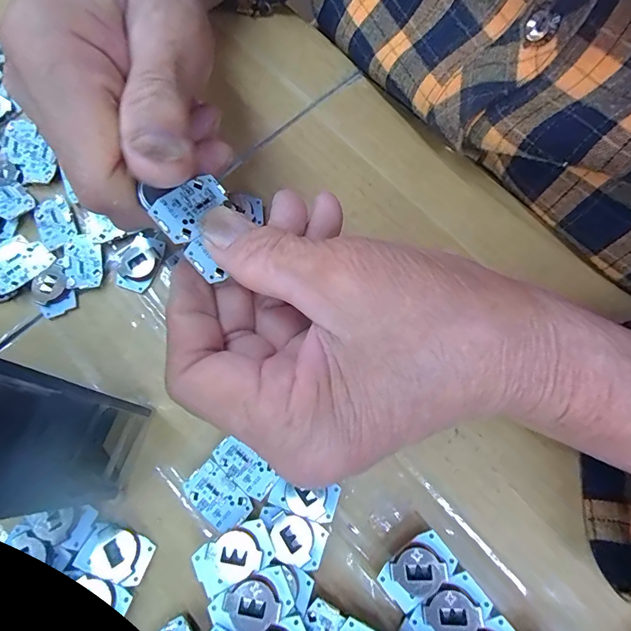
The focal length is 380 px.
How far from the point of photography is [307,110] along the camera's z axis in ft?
0.75

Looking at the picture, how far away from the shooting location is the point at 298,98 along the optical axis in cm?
23.0

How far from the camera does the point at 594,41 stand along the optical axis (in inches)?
5.88

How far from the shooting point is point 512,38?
0.17 metres

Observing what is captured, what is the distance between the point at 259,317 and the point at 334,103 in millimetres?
157

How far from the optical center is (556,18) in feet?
0.50

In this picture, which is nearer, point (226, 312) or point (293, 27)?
point (226, 312)

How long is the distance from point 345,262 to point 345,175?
0.13m

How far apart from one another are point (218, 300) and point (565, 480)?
0.565 feet

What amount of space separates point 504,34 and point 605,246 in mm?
109

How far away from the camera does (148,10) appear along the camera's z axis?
0.12 m

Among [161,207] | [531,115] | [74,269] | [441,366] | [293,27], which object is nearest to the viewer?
[441,366]

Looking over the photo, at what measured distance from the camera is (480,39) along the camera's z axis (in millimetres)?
176

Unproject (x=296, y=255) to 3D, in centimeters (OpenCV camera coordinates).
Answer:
(-0.6, -1.8, 11.6)

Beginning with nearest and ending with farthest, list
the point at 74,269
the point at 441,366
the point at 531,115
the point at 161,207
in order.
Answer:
the point at 441,366, the point at 161,207, the point at 531,115, the point at 74,269

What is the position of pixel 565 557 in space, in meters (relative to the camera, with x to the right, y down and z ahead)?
(0.108, 0.104, 0.162)

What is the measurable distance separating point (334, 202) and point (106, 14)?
3.77 inches

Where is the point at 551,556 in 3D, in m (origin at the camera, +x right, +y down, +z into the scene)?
(0.103, 0.105, 0.164)

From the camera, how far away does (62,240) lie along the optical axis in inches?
7.78

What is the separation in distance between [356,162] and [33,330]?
19.4 cm

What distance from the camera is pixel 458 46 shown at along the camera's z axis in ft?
0.60

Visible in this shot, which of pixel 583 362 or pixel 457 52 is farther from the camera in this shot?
pixel 457 52

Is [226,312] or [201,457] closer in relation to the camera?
[226,312]
